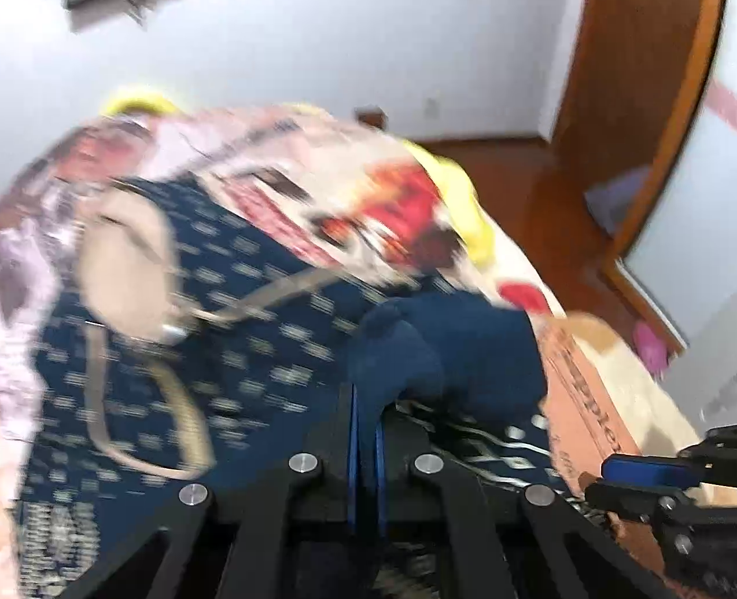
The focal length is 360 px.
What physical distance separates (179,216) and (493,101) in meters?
1.86

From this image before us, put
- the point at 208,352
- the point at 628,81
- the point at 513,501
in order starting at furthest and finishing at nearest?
the point at 628,81 > the point at 208,352 > the point at 513,501

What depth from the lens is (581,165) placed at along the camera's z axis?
5.355 feet

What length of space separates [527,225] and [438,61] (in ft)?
2.77

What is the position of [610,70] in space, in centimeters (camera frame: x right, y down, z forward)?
(122.7, -116.4, 119.9)

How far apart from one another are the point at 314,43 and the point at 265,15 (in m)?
0.23

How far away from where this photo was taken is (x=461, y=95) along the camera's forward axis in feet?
4.98

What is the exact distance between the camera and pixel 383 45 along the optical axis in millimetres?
1188

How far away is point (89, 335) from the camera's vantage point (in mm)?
210

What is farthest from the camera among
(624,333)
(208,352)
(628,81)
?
(628,81)

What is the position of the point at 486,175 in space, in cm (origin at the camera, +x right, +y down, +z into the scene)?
(56.8, -59.5, 156.8)

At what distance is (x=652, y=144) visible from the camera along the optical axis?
1136mm

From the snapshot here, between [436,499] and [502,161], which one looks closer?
[436,499]

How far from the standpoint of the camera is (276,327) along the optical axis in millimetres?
226

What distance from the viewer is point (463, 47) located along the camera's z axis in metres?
1.30

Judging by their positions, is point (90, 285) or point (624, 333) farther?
point (624, 333)

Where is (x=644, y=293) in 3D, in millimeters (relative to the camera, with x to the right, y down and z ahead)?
(968, -24, 967)

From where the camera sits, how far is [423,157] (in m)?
0.43

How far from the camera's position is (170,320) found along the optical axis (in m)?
0.21

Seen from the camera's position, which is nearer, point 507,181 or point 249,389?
point 249,389

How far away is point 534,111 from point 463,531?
2.29 metres

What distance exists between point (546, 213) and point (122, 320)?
1.58 m

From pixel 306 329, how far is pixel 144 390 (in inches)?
4.99
